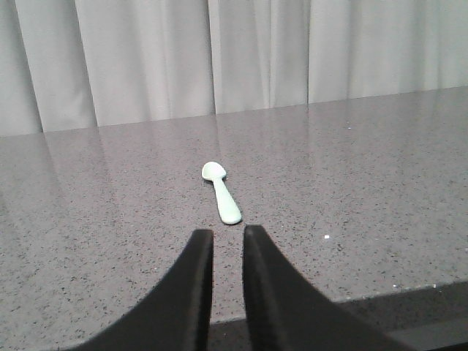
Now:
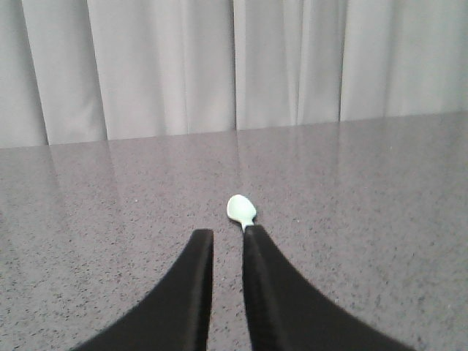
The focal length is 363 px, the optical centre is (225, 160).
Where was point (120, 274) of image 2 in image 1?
[114, 220]
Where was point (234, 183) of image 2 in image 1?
[210, 155]
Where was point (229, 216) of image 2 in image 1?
[203, 177]
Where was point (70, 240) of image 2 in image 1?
[71, 201]
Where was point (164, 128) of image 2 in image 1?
[149, 114]
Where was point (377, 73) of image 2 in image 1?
[340, 59]
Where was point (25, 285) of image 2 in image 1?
[37, 231]
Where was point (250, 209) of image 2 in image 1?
[221, 171]
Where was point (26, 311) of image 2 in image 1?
[40, 246]
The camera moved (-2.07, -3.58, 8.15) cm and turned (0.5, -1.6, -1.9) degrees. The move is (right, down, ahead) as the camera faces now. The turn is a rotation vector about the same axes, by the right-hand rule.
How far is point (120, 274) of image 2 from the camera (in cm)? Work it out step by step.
Match in image 1: (114, 220)
Lens distortion: small
Corrected for the turn = (114, 220) rotated by (-0.5, 1.6, 1.9) degrees = (123, 219)
Parallax in y = 219 - 274 = -55 px
Pixels from centre = 219 - 160 = 59 px
Depth = (focal length * move down - pixels from centre * move ahead) / parallax = (363 * (-3.58) - 59 * 8.15) / (-55) = (-1299.54 - 480.85) / (-55) = -1780.39 / (-55) = 32.4 cm
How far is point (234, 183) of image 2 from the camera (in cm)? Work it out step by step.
Match in image 1: (210, 155)
Lens distortion: small
Corrected for the turn = (210, 155) rotated by (-0.5, 1.6, 1.9) degrees = (220, 158)
Parallax in y = 158 - 183 = -25 px
Pixels from centre = 158 - 160 = -2 px
Depth = (focal length * move down - pixels from centre * move ahead) / parallax = (363 * (-3.58) - (-2) * 8.15) / (-25) = (-1299.54 - (-16.3)) / (-25) = -1283.24 / (-25) = 51.3 cm
